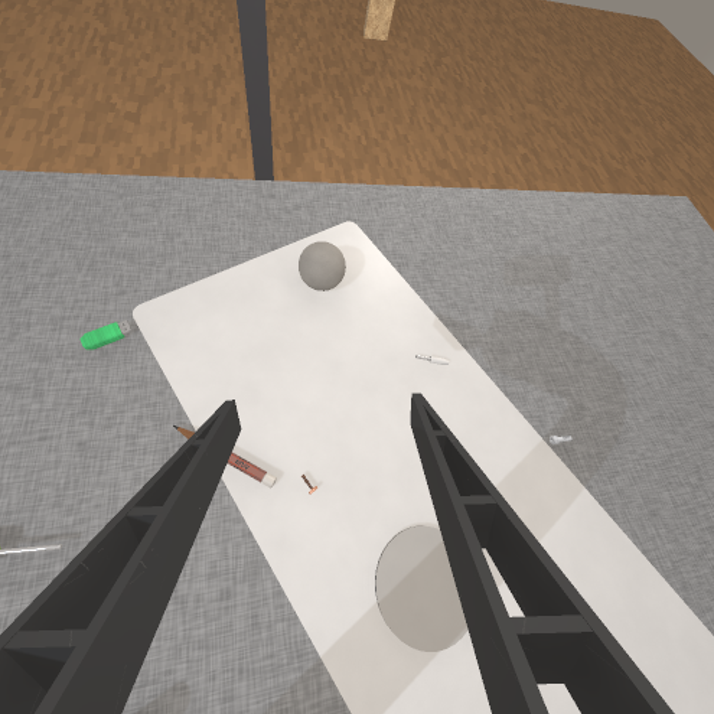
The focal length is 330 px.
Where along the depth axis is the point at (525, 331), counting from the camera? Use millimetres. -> 448
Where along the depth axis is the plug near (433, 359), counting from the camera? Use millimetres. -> 393
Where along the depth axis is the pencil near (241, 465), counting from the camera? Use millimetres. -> 301
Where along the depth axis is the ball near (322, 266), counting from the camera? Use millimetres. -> 368
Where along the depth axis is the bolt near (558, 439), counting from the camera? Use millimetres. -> 376
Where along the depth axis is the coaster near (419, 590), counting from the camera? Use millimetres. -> 290
